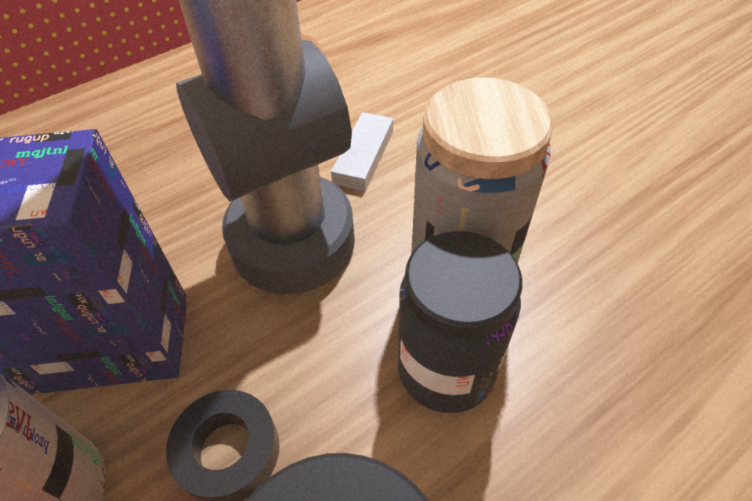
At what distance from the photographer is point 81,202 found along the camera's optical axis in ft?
0.811

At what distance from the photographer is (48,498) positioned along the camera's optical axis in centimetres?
26.3

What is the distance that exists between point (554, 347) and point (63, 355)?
11.77 inches

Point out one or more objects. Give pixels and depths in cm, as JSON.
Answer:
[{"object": "jar", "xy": [456, 318], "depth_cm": 25.6}, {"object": "block", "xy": [363, 152], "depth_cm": 45.8}]

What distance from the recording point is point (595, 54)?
1.839ft

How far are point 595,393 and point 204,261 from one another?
11.16 inches

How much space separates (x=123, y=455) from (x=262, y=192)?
17.5cm

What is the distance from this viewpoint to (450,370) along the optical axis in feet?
0.943

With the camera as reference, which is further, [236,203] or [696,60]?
[696,60]

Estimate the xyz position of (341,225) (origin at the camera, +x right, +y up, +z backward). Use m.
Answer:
(-0.024, 0.018, -0.386)

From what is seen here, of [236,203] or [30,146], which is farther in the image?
[236,203]

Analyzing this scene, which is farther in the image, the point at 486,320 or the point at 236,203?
the point at 236,203

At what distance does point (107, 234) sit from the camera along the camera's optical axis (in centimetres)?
27.1

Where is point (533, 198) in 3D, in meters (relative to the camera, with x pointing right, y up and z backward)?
(0.083, 0.028, -0.294)

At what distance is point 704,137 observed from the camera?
0.483m

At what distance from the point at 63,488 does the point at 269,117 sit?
0.211 meters

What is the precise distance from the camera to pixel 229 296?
0.394 meters

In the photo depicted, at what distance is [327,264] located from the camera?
0.379 meters
